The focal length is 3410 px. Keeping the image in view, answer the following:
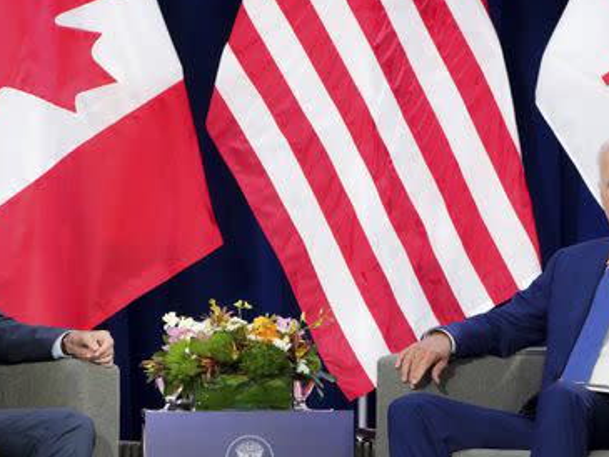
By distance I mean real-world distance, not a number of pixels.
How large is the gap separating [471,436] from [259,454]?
0.54 metres

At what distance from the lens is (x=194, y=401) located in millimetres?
8527

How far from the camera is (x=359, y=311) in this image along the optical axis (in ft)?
33.4

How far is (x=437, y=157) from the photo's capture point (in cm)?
1030

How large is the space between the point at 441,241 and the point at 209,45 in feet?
4.42

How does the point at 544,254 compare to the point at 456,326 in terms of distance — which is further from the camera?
the point at 544,254

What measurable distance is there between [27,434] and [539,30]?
164 inches

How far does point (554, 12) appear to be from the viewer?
37.6 ft

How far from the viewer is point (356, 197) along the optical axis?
33.7 ft

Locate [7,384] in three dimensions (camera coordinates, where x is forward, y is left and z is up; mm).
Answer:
(8520, 742, -390)

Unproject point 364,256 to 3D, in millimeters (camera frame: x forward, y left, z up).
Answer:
(10223, -180, -82)

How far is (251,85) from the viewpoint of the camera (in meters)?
10.3

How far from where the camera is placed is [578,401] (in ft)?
24.7

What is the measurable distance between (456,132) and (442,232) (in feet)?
1.02

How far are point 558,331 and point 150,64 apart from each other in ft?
7.27

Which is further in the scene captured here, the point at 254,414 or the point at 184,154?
the point at 184,154

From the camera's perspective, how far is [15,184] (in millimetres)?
10034

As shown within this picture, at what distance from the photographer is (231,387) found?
333 inches

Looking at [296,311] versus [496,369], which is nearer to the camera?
[496,369]

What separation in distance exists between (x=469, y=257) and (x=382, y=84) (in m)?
0.59

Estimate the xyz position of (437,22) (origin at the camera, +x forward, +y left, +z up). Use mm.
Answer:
(10399, -406, 627)
